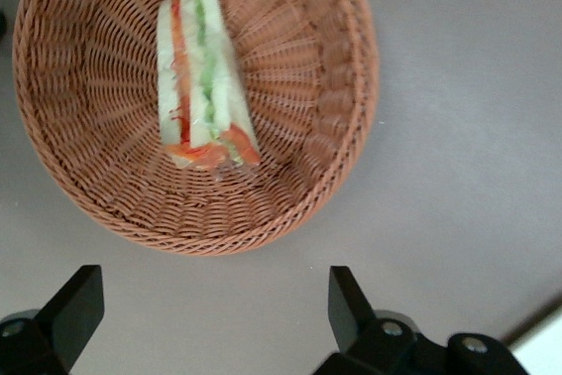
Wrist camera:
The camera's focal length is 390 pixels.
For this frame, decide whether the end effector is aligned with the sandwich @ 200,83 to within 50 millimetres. No
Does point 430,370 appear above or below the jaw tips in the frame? Below
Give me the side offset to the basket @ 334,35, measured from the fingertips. 80 millimetres right
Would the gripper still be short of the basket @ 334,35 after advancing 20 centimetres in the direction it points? No
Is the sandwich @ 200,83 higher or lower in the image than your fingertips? Higher
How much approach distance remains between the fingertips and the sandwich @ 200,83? 98 millimetres
